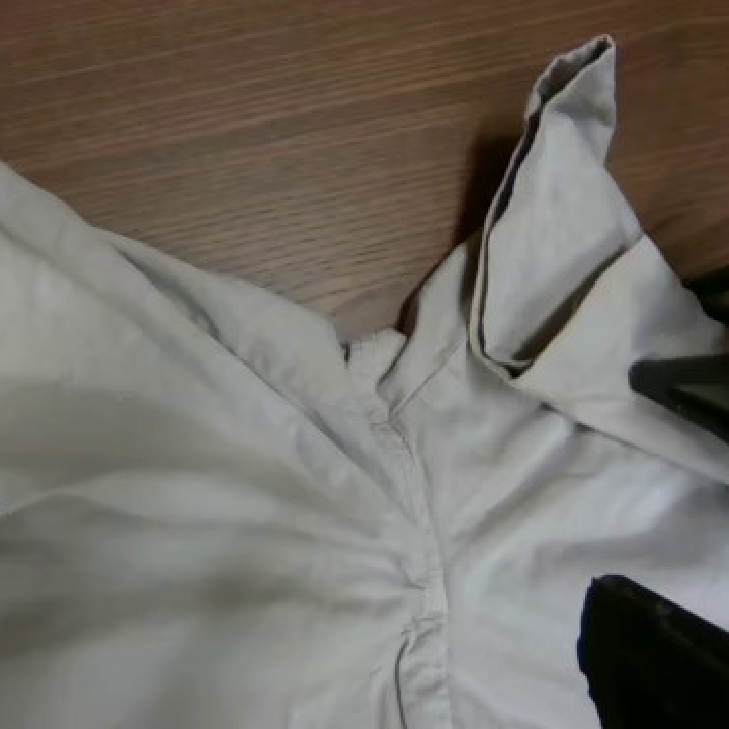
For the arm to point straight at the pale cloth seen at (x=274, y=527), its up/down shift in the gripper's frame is 11.3cm down.
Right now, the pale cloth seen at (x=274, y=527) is 18.9cm from the gripper tips.
